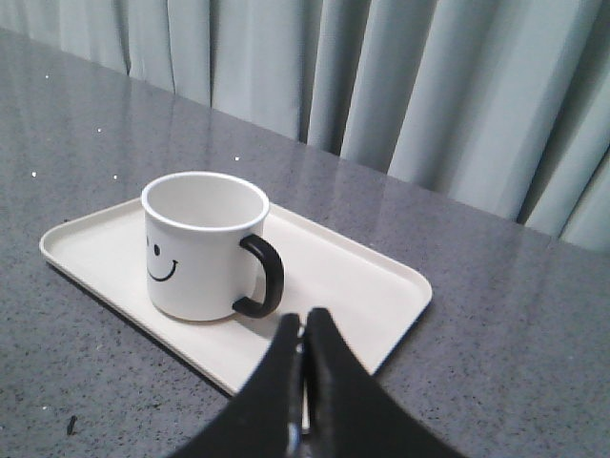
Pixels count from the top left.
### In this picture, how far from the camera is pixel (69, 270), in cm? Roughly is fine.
38 cm.

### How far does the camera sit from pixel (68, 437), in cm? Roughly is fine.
27 cm.

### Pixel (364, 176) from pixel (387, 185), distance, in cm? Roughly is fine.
4 cm.

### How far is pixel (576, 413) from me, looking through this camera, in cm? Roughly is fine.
34 cm.

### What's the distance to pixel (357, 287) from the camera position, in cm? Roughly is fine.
43 cm.

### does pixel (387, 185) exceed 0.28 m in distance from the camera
Yep.

